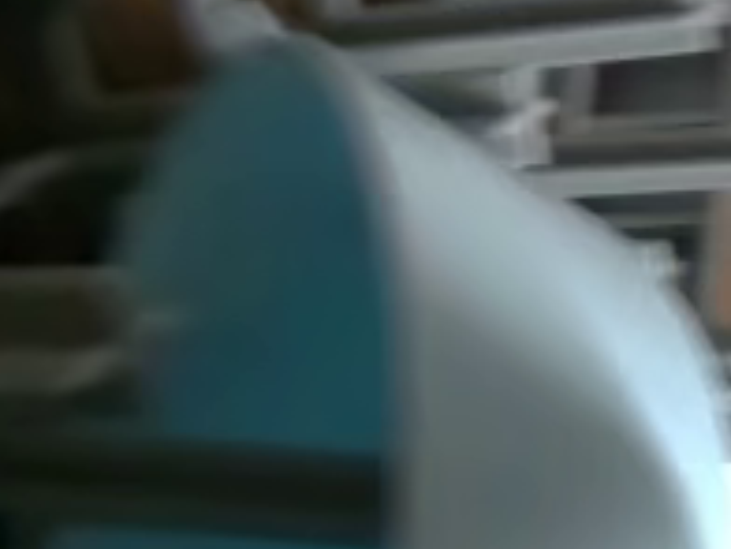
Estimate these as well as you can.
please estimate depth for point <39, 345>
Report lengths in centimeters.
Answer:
11.2
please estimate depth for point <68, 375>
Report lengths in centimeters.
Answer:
11.1
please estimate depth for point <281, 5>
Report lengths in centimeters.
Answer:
26.1
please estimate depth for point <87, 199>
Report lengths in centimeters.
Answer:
20.3
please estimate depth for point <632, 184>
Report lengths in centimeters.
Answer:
28.3
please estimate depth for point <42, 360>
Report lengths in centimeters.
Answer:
11.2
